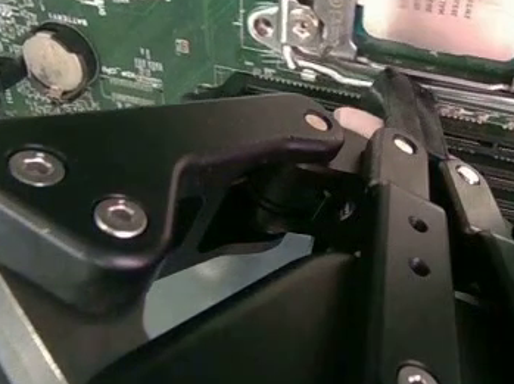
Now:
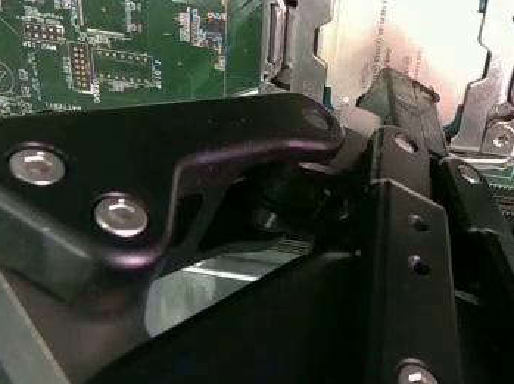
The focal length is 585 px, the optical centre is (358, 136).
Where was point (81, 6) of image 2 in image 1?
out of view
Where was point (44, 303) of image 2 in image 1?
on the gripper
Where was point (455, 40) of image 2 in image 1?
out of view
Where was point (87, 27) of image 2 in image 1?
out of view
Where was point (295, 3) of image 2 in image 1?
out of view
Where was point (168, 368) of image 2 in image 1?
on the gripper
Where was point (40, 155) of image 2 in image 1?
on the gripper
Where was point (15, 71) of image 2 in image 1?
out of view
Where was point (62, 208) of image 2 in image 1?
on the gripper
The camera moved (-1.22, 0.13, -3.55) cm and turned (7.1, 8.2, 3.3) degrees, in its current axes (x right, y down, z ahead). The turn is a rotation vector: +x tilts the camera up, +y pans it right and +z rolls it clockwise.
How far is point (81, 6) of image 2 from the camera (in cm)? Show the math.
Same point in image 1: out of view, so can't triangulate
Depth by eye ≈ 18.2 cm
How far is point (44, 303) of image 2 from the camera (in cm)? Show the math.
Same point in image 1: it moves with the camera, so can't triangulate
Depth by eye ≈ 6.7 cm
